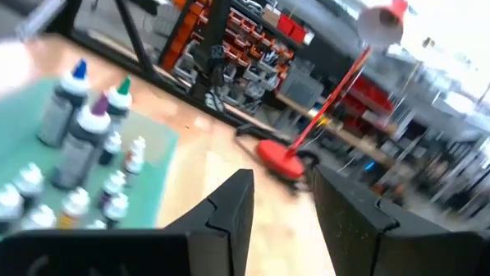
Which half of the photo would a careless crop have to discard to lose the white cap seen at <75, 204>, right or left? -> left
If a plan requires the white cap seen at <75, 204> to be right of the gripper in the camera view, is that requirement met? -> no
